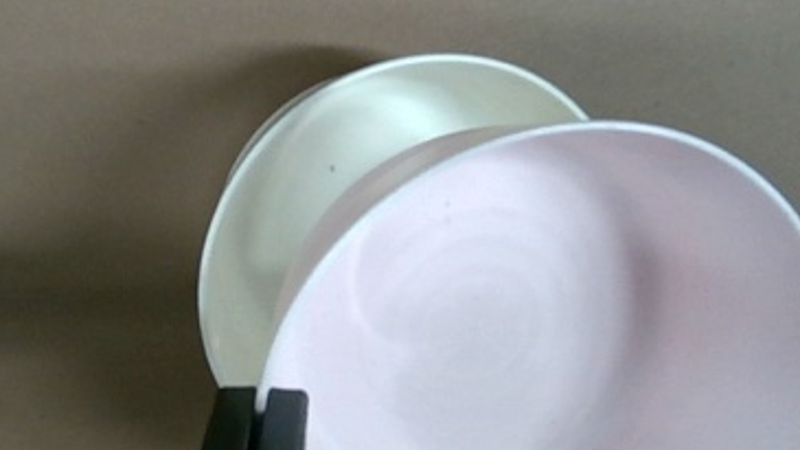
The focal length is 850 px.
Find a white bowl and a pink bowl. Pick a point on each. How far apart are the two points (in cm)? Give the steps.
White bowl: pixel (307, 194), depth: about 23.4 cm
Pink bowl: pixel (568, 341), depth: about 21.3 cm
Difference across the image: about 7.5 cm
Depth difference = 23.4 - 21.3 = 2.1 cm
Distance = sqrt(difference across the image^2 + depth difference^2) = sqrt(7.5^2 + 2.1^2) = 7.8 cm
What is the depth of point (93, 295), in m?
0.23
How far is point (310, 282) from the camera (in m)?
0.16
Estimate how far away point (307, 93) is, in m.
0.23
